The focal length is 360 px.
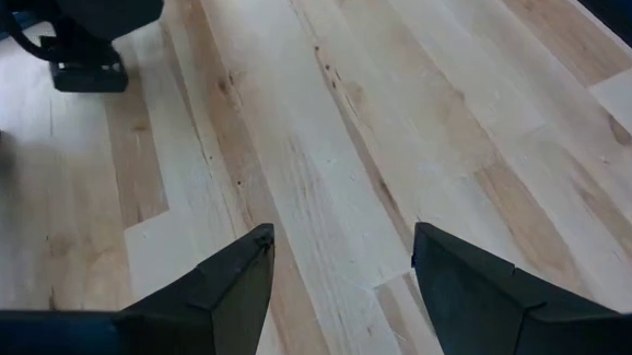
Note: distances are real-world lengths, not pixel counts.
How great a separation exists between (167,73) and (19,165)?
0.176 m

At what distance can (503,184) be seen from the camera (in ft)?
0.857

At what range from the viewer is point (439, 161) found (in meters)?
0.277

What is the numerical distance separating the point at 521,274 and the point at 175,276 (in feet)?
0.864

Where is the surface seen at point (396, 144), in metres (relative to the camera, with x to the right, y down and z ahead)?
(0.066, -0.027, 0.289)

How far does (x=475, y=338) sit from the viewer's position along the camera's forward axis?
7.3cm

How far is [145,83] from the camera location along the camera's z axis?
36.8 cm

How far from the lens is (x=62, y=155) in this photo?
0.350m

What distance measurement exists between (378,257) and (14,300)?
0.306 meters

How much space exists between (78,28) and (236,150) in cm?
17.2

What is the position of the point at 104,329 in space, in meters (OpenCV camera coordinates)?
(-0.021, 0.015, 0.035)

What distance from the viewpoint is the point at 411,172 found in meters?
0.278

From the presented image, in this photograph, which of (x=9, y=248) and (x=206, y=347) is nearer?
(x=206, y=347)

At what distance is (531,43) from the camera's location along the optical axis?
0.304m

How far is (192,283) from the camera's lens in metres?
0.066

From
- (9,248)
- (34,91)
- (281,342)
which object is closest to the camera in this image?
(281,342)

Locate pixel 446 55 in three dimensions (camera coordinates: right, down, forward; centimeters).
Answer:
(11.7, -10.9, 31.5)

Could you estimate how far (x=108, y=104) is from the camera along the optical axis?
367 mm

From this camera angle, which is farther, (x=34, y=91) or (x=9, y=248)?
(x=34, y=91)

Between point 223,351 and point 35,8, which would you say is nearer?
point 223,351

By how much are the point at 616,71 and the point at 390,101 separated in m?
0.178

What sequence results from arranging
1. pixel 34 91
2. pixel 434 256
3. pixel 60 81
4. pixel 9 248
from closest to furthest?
pixel 434 256 → pixel 60 81 → pixel 9 248 → pixel 34 91

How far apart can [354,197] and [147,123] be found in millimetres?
219
